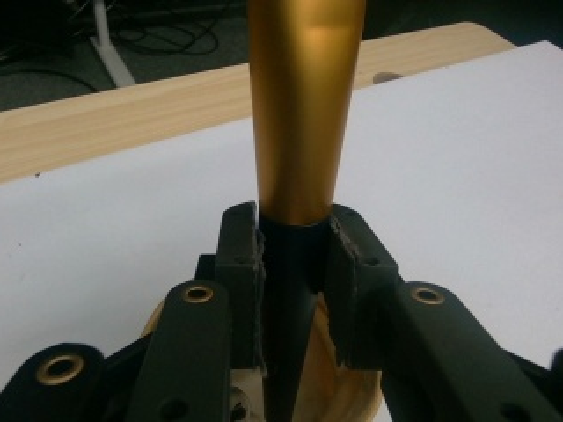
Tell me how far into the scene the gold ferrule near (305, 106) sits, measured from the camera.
2.9 inches
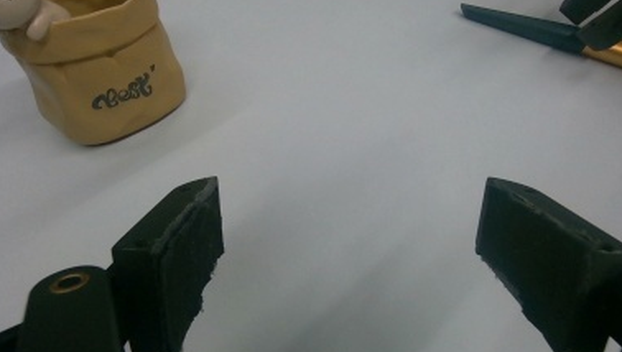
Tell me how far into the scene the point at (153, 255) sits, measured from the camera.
2.5 inches
